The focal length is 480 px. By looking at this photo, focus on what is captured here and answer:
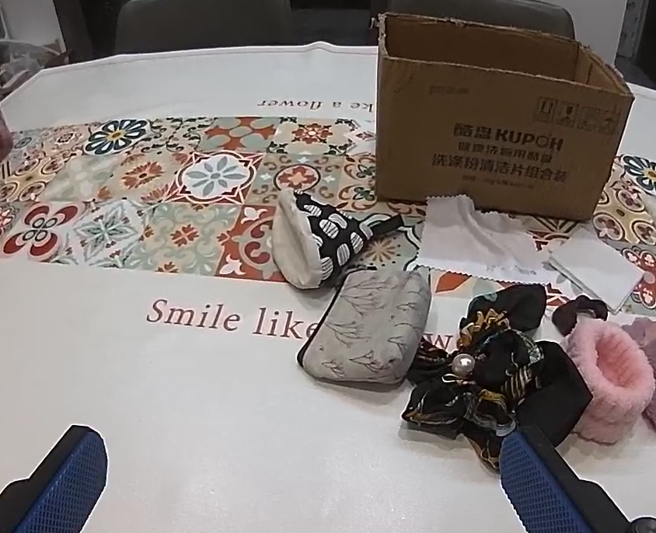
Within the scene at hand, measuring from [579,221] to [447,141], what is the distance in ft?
0.58

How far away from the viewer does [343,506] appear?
0.27m

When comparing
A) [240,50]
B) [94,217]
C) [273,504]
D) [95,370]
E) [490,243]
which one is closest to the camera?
[273,504]

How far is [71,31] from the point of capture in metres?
1.67

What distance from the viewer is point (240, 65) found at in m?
0.77

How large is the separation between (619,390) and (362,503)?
184 millimetres

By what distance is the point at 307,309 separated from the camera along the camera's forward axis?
0.38 meters

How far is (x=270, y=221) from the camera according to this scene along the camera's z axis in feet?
1.52

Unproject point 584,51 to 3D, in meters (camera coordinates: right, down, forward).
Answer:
(0.288, -0.243, 0.442)

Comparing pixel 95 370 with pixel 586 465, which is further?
pixel 95 370

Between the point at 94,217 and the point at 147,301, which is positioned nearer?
the point at 147,301

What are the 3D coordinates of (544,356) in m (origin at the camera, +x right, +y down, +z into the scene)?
(0.151, 0.060, 0.305)

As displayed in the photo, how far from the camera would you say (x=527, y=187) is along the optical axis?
0.44 m

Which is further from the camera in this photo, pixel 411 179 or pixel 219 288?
pixel 411 179

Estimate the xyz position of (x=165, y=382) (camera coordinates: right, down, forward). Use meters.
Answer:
(-0.121, 0.087, 0.337)

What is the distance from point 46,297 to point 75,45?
184.8 centimetres

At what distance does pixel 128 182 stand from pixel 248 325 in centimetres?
27.2

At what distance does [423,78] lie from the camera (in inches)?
14.79

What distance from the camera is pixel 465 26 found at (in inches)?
18.27

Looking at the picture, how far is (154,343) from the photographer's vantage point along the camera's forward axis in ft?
1.19

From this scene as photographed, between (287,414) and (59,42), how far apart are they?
2.06 meters

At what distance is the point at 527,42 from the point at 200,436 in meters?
0.51

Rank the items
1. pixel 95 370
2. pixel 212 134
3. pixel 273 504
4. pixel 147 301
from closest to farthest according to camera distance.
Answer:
1. pixel 273 504
2. pixel 95 370
3. pixel 147 301
4. pixel 212 134
